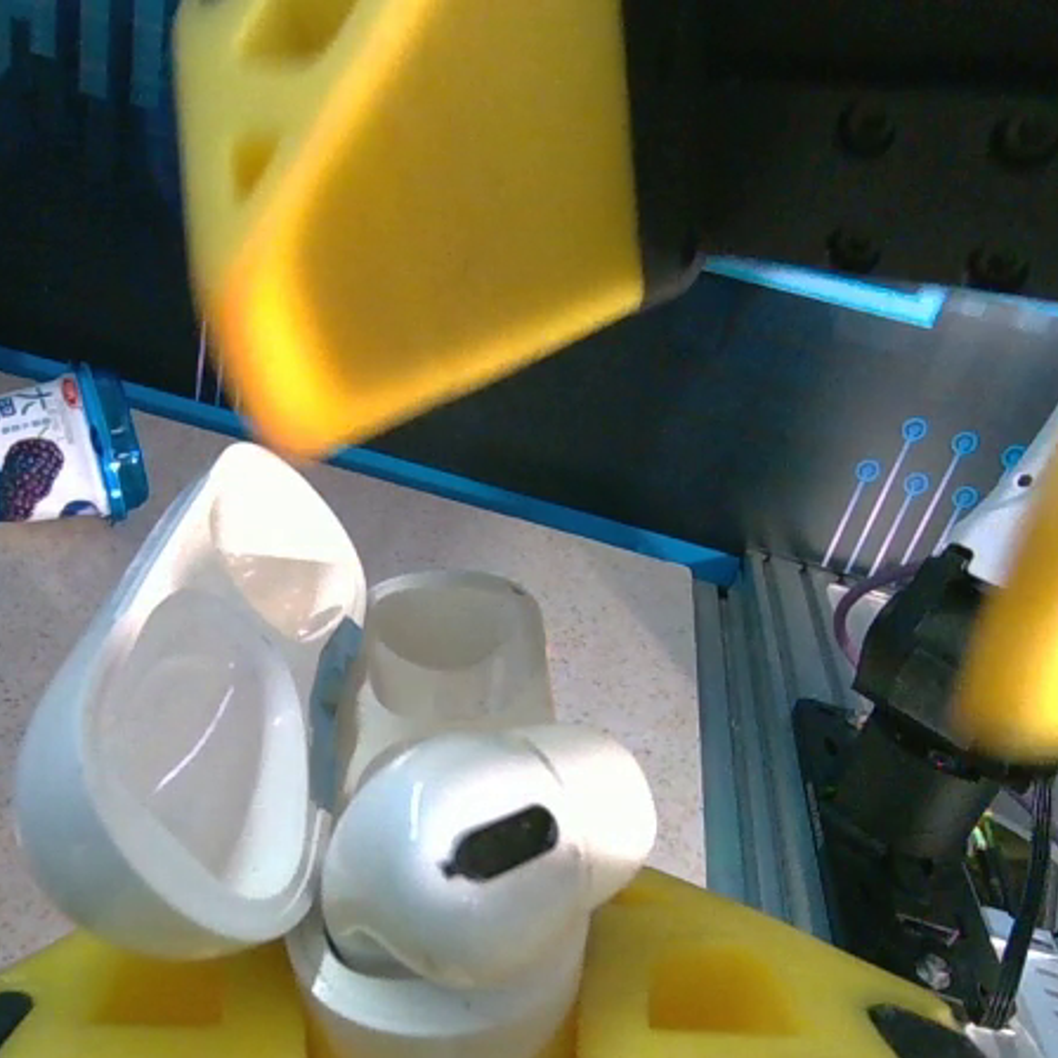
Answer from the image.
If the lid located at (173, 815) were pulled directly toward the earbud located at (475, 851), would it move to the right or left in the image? Right.
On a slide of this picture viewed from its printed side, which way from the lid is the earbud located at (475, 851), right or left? Right.
